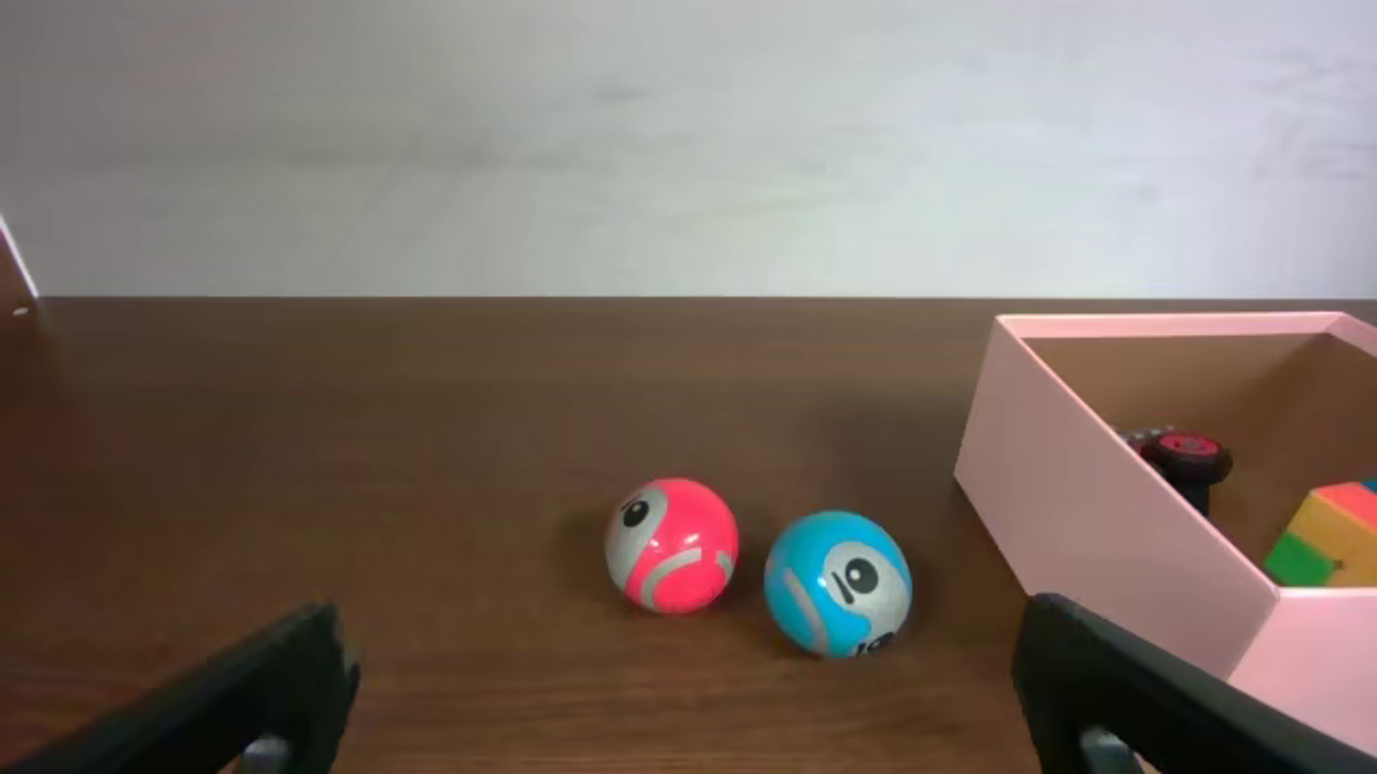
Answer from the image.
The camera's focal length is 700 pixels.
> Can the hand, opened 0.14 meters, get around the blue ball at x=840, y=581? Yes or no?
Yes
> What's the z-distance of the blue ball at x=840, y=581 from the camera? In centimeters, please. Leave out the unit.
26.7
